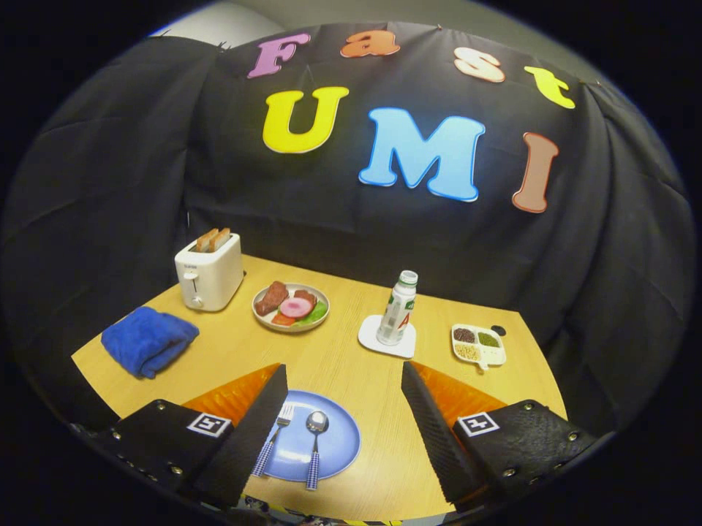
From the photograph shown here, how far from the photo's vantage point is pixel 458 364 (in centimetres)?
47.1

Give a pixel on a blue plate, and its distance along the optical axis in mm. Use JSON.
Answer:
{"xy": [338, 440], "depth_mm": 264}

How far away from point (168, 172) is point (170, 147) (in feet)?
0.422

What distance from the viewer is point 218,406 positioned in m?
0.076

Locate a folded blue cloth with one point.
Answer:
[147,340]

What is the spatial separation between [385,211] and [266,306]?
45.9 centimetres

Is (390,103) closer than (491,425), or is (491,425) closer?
(491,425)

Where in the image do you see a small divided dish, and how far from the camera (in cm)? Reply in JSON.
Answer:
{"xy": [480, 345], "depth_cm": 52.9}

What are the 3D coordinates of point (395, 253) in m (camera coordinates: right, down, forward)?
(0.142, -0.036, 0.750)

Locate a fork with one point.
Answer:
(281,421)

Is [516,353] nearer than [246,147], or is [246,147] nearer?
[516,353]

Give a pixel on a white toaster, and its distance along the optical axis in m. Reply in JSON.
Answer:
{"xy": [209, 271], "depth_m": 0.493}

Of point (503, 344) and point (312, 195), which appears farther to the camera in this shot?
point (312, 195)

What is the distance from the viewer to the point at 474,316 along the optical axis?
68.7 cm

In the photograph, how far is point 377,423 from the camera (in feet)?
1.027

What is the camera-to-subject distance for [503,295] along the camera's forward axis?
2.307 ft

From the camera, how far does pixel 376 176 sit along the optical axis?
0.663 meters

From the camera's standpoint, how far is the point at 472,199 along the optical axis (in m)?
0.614

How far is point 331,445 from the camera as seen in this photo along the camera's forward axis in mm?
255

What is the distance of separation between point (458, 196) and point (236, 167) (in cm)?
77.2

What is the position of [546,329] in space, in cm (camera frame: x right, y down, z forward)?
(75.9, 28.2, 66.3)

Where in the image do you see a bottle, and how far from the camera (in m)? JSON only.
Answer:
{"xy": [398, 308], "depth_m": 0.483}

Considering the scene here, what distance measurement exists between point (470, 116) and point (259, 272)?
909mm
